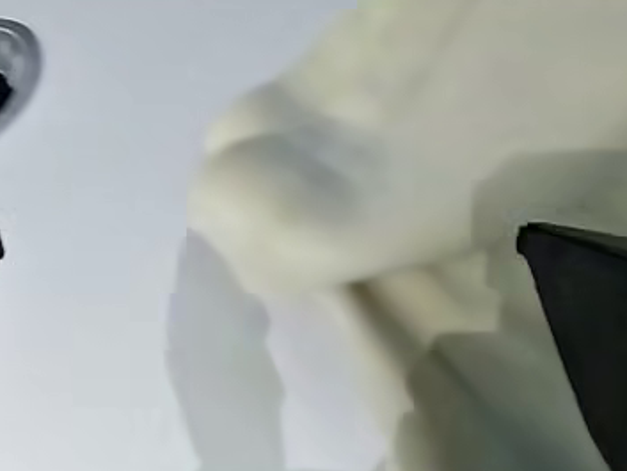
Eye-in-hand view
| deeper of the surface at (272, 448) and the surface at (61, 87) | The surface at (61, 87). |
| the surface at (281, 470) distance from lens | 5 in. |
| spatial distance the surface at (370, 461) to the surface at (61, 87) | 7 in. |
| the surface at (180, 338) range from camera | 6 in. |
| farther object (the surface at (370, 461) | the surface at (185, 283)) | The surface at (185, 283). |
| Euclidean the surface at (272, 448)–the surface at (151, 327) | 2 in. |
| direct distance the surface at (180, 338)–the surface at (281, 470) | 2 in. |
